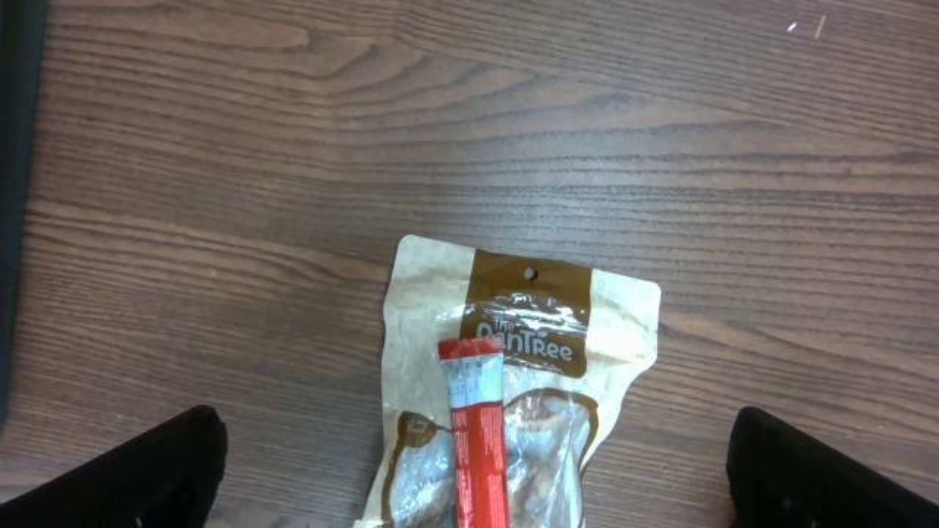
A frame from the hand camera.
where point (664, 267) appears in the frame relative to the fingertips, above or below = Above.
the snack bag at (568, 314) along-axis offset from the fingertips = 15.5 centimetres.
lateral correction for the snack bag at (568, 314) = Right.
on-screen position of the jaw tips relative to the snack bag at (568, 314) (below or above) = Below.
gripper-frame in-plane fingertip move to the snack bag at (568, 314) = Right 5.4 centimetres and down 6.8 centimetres.
